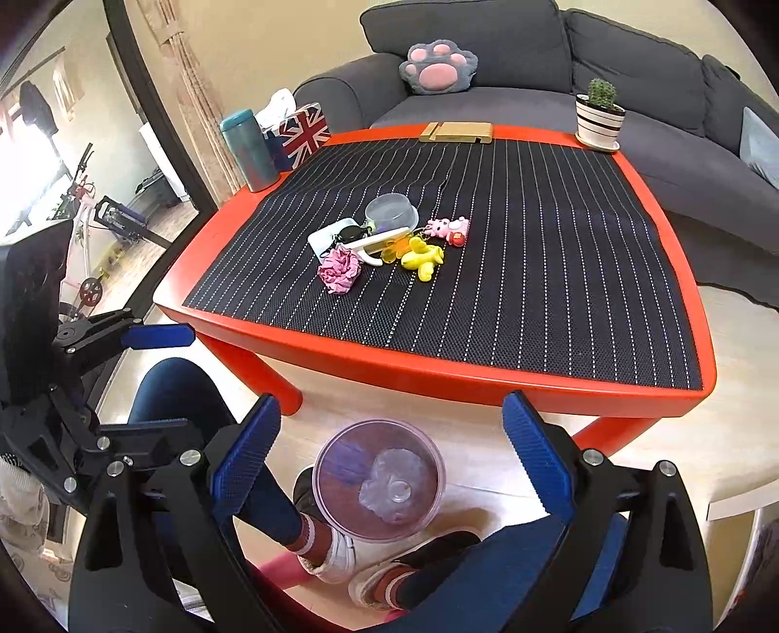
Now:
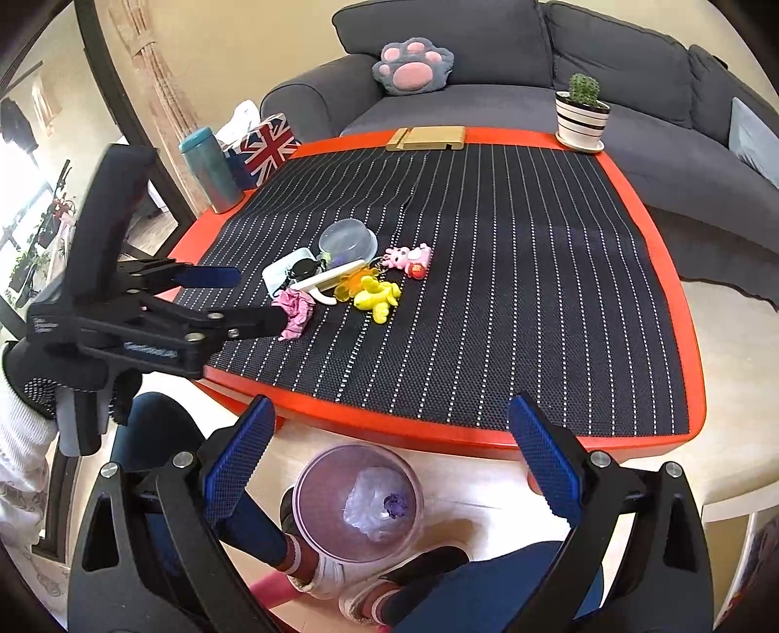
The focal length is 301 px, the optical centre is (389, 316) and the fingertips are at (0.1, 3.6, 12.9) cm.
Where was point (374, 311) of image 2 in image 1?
[420, 270]
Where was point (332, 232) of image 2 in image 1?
[377, 204]
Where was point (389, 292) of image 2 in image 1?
[435, 253]
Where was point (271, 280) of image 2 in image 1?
[317, 244]
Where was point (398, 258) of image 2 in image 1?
[440, 228]
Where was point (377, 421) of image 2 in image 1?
[425, 364]
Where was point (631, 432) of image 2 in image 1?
[651, 382]
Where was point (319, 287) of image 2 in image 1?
[366, 250]
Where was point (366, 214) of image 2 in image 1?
[406, 192]
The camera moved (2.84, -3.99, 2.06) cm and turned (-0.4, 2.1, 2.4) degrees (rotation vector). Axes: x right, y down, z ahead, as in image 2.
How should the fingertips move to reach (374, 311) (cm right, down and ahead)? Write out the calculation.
Same point in image 1: (420, 270)
Lens distortion: small
Corrected for the turn = (420, 270) rotated by (0.4, -2.1, -2.4) degrees = (407, 267)
Disparity in y = 267 − 311 = -44 px
Pixels from centre = 267 − 316 = -49 px
Depth = (focal length × move down − pixels from centre × move ahead) / disparity = (301 × (-3.99) − (-49) × 2.06) / (-44) = (-1200.99 − (-100.94)) / (-44) = -1100.05 / (-44) = 25.0 cm
Right of the camera = (x − centre x) × depth / focal length = (374 − 389) × 25.0 / 301 = -1.2 cm
Down from the camera = (y − centre y) × depth / focal length = (311 − 316) × 25.0 / 301 = -0.4 cm
From the fingertips = (right, down, depth) − fingertips = (-1.2, -0.4, 25.0) − (0.1, 3.6, 12.9) = (-1.3, -4.0, 12.1) cm
Would the fingertips close on that exact spot? no
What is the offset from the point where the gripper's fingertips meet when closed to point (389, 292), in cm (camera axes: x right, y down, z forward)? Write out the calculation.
Same point in image 1: (435, 253)
Lens distortion: small
Corrected for the turn = (435, 253) rotated by (0.4, -2.1, -2.4) degrees = (421, 249)
Disparity in y = 249 − 292 = -43 px
Pixels from centre = 249 − 316 = -67 px
Depth = (focal length × move down − pixels from centre × move ahead) / disparity = (301 × (-3.99) − (-67) × 2.06) / (-43) = (-1200.99 − (-138.02)) / (-43) = -1062.97 / (-43) = 24.7 cm
Right of the camera = (x − centre x) × depth / focal length = (389 − 389) × 24.7 / 301 = 0.0 cm
Down from the camera = (y − centre y) × depth / focal length = (292 − 316) × 24.7 / 301 = -2.0 cm
From the fingertips = (right, down, depth) − fingertips = (0.0, -2.0, 24.7) − (0.1, 3.6, 12.9) = (-0.1, -5.6, 11.8) cm
Would the fingertips close on that exact spot? no
